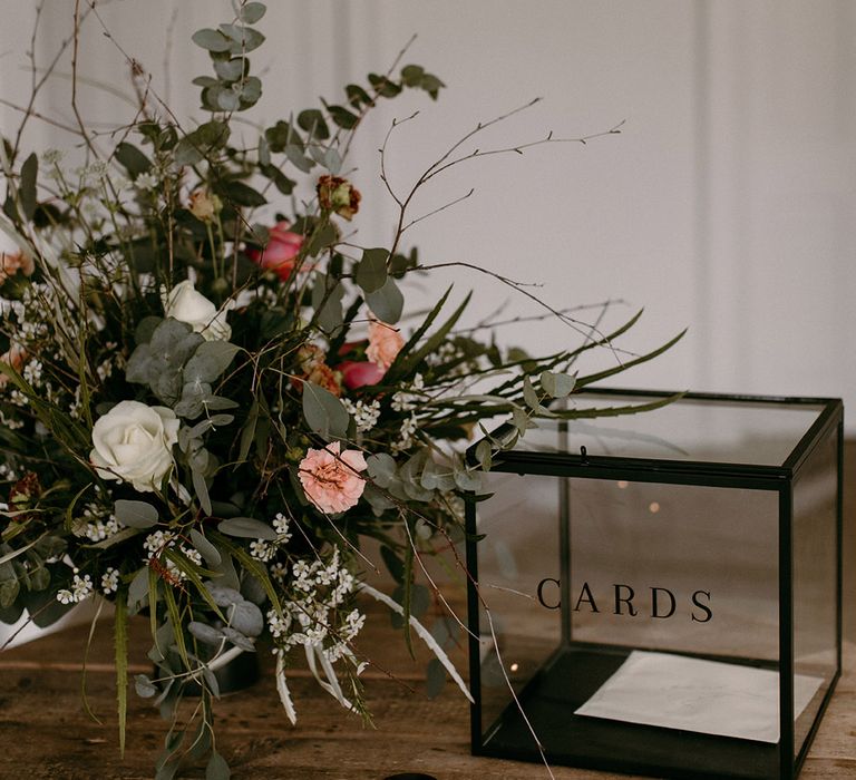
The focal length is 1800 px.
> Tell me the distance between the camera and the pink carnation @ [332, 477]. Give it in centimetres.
131 cm
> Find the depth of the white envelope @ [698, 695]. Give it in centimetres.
145 cm
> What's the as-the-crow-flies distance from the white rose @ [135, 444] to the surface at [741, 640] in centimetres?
53 cm
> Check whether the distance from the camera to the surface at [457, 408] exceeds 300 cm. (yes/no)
no
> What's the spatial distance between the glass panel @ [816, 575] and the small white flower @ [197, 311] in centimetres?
53 cm
